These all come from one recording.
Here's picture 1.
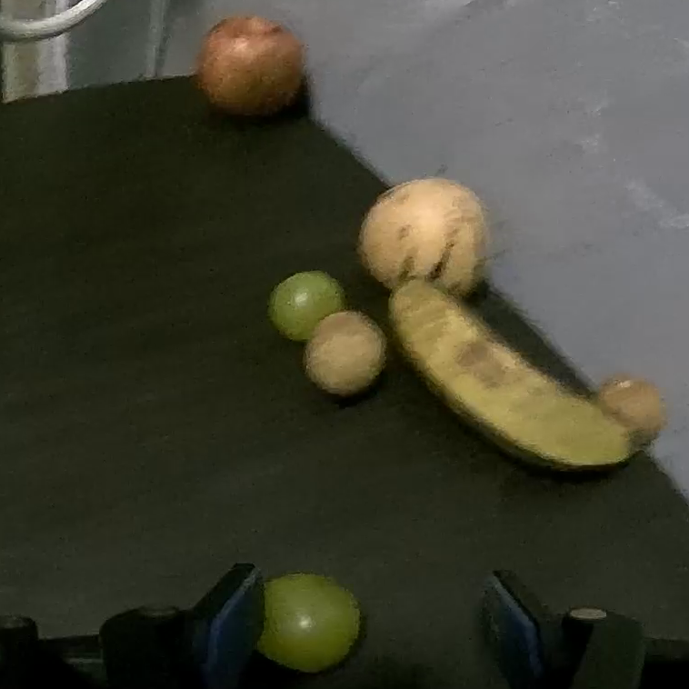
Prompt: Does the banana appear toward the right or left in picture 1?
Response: Right.

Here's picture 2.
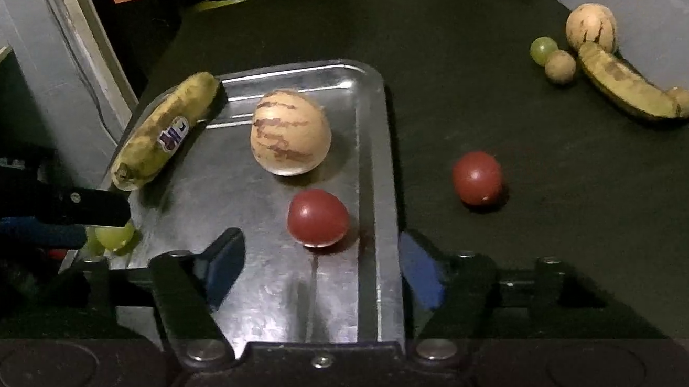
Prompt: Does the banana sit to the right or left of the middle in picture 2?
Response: Left.

